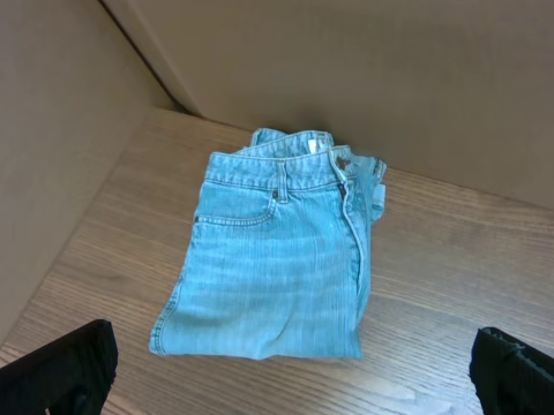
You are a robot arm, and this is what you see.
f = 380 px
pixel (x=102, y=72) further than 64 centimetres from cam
no
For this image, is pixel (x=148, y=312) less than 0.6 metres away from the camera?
yes
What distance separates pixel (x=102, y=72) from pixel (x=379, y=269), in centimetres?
roughly 42.9 centimetres
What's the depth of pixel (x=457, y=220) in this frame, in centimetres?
roughly 45.5 centimetres
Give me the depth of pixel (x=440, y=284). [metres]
roughly 0.427 metres
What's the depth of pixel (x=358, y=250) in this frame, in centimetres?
roughly 40.1 centimetres
